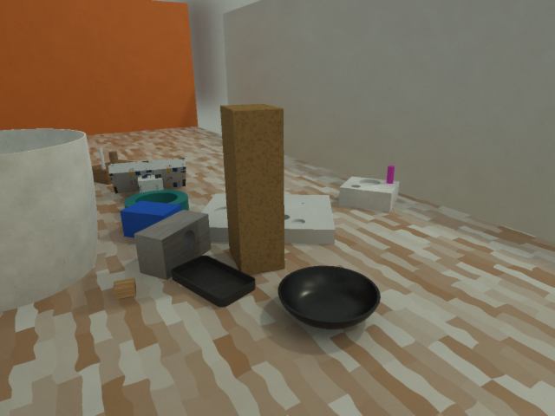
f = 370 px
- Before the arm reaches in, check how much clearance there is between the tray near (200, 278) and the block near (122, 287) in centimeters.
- 4 cm
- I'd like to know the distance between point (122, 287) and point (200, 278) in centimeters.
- 9 cm
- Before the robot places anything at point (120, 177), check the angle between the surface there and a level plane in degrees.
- 47 degrees
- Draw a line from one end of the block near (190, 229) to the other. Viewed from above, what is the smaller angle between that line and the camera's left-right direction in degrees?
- 65 degrees
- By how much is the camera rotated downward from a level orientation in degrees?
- 20 degrees
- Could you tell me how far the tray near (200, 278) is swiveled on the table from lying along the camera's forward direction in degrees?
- 48 degrees
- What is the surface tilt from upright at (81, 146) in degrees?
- 0 degrees
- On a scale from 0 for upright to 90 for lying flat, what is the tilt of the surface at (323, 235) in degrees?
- 0 degrees
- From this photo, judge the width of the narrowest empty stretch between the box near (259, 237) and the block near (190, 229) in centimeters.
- 3 cm
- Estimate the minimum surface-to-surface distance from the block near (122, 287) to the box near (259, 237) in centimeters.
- 13 cm
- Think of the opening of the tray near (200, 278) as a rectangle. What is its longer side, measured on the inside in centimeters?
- 10 cm
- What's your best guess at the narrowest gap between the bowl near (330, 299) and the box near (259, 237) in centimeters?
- 5 cm
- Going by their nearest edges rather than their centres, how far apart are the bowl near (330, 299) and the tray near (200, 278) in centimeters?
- 4 cm
